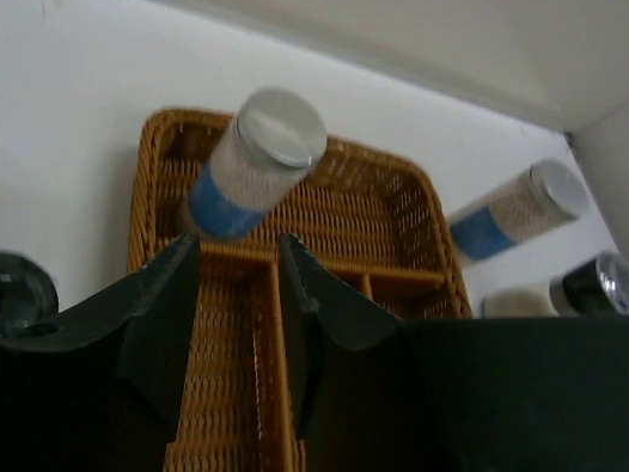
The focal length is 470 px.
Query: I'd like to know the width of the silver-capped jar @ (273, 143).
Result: 54mm
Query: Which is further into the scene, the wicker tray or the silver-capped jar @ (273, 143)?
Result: the wicker tray
